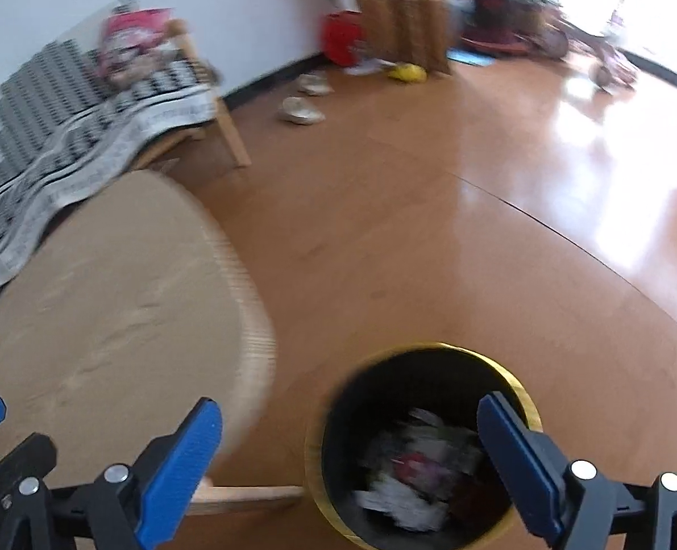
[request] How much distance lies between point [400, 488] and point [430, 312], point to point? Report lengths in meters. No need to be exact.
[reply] 0.37 meters
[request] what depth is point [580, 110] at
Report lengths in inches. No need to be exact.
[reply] 44 inches
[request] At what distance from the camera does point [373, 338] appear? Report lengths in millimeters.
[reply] 690 millimeters
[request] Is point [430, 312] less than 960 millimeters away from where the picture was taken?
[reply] Yes
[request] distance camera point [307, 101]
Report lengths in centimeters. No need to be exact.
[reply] 154 centimeters
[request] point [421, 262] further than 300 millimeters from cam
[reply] Yes
